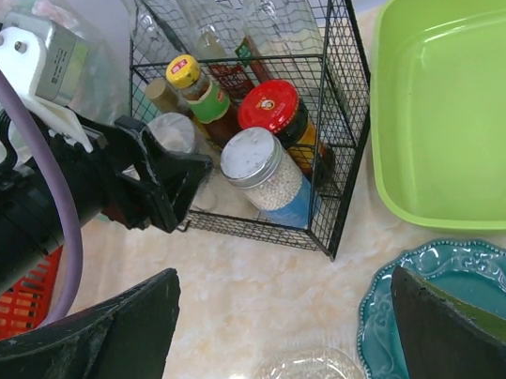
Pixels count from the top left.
Query: How far in front of the tool tip does the teal plate @ column 490, row 278 sit along the gripper's axis, ignoring sideways offset? (Unit: inches)
Result: It's 4.7 in.
Query: The teal plate @ column 490, row 278, left or right of the fingertips, and how much? (Unit: inches)
Result: Roughly 8.1 in to the right for the teal plate @ column 490, row 278.
Query: How far sideways must you move the gripper to be aligned with the jar @ column 256, row 165? (Unit: inches)
Result: 1.2 in to the left or so.
Query: Operator check: the rack @ column 329, row 79 left or right of TCP?
Result: My answer: right.
Query: Tell me how far into the scene the rack @ column 329, row 79 sits, measured from the camera. (Unit: inches)
Result: About 14.1 in.
Query: How far off is the jar @ column 256, row 165 from whoever took this picture? (Unit: inches)
Result: About 12.5 in.
